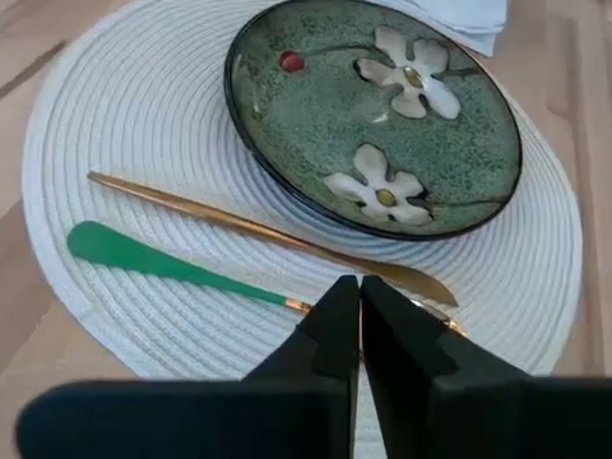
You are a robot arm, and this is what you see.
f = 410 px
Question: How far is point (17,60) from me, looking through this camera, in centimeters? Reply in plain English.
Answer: The camera sees point (17,60) at a depth of 25.2cm.

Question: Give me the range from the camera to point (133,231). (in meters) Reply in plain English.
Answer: The camera sees point (133,231) at a depth of 0.215m.

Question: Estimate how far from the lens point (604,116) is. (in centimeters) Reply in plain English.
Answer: Point (604,116) sits 38.6cm from the camera.

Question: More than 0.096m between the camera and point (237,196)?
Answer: Yes.

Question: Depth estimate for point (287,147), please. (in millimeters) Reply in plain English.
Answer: Seen from the camera, point (287,147) lies at a depth of 257mm.

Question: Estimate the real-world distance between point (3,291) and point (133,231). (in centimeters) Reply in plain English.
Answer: Measured in 3D, the distance from point (3,291) to point (133,231) is 6.1cm.

